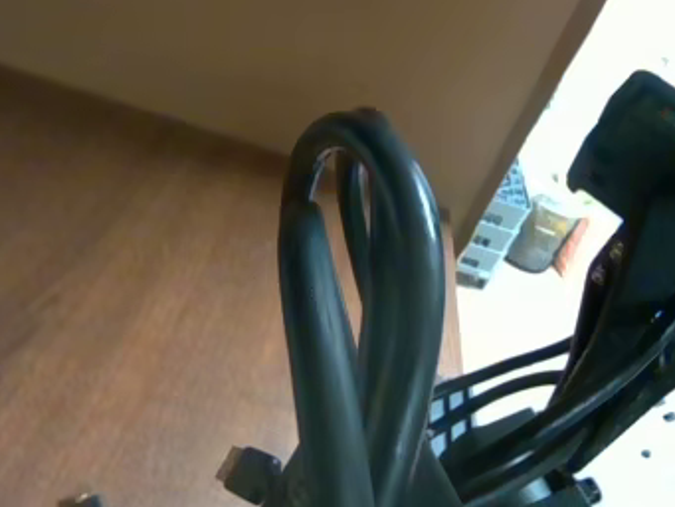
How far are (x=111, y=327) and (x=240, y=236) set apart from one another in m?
0.193

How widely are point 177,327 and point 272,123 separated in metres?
0.377

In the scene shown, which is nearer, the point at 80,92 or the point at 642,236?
the point at 642,236

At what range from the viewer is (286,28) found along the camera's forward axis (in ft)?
2.599

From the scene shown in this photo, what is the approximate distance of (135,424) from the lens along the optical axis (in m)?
0.499

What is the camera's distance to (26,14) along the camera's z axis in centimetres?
83.0

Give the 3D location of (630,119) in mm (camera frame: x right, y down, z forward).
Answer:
(82, -37, 172)

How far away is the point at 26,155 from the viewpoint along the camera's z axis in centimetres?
71.9

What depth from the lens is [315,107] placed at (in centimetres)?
84.8

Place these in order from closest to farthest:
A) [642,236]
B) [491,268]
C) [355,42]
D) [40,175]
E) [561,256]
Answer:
[642,236] → [40,175] → [355,42] → [491,268] → [561,256]

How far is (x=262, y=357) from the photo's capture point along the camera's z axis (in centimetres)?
58.9

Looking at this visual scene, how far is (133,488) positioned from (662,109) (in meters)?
0.421

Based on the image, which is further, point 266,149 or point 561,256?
point 561,256

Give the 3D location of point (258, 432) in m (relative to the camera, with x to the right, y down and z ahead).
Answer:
(-0.062, 0.142, 0.525)

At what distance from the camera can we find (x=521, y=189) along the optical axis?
7.436ft

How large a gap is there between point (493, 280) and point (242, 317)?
1900 millimetres

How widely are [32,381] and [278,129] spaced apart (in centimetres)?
47.8

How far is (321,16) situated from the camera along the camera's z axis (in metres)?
0.778

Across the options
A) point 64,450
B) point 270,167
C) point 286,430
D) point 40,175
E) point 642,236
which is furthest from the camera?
point 270,167

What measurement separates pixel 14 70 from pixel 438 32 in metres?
0.554

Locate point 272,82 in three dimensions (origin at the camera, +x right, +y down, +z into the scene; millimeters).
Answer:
(-85, -224, 836)

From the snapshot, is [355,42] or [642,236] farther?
[355,42]

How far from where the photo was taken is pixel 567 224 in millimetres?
2417
